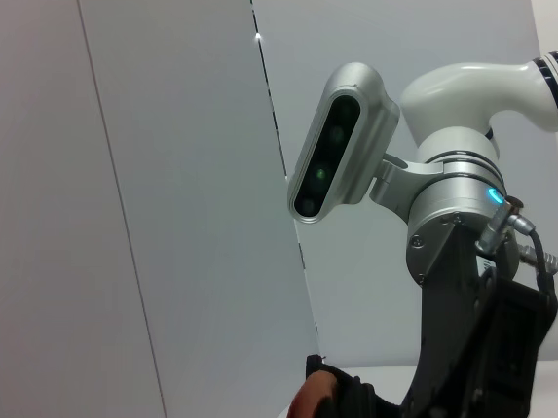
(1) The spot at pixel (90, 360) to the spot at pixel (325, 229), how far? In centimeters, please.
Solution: 49.3 cm or so.
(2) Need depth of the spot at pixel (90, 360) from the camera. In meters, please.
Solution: Maybe 0.533 m.
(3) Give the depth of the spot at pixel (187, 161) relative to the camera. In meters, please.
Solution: Close to 0.712 m.
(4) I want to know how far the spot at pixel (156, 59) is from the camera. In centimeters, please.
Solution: 67.9 cm, roughly.
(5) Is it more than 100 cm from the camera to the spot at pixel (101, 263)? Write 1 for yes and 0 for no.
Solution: 0
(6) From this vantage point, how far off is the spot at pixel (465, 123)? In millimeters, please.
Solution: Roughly 454 mm from the viewpoint.
